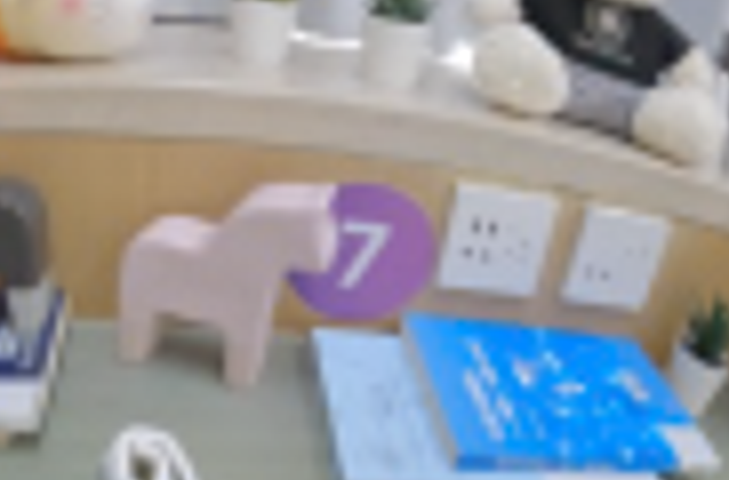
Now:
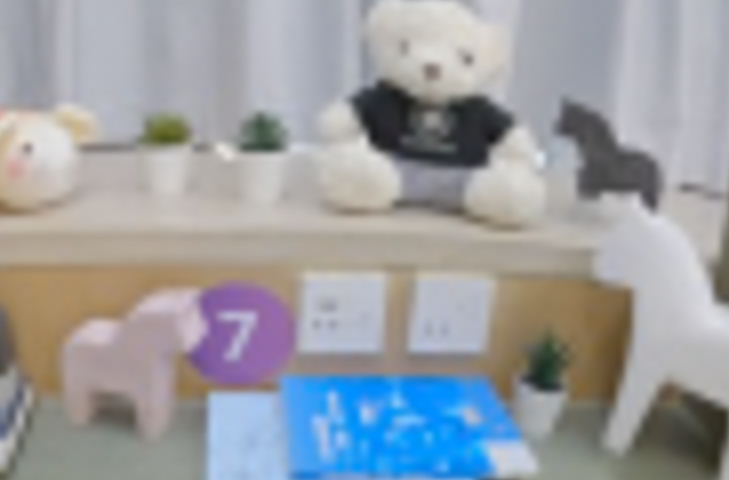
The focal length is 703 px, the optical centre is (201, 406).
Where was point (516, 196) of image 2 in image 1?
[701, 128]
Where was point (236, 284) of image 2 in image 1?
[372, 184]
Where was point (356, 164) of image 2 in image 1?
[529, 54]
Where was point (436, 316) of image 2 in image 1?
[600, 258]
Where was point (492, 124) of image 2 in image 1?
[669, 41]
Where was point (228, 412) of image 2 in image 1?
[343, 357]
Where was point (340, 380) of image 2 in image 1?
[476, 325]
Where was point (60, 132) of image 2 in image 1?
out of view
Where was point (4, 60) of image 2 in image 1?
out of view
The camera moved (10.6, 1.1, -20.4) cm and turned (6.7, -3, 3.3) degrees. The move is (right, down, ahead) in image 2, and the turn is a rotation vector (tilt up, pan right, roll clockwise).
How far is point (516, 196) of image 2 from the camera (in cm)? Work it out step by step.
Same point in image 1: (701, 128)
Lens distortion: too large to triangulate
Depth by eye ≈ 65.2 cm
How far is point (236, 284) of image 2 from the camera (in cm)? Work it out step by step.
Same point in image 1: (372, 184)
Lens distortion: too large to triangulate
Depth by eye ≈ 70.1 cm
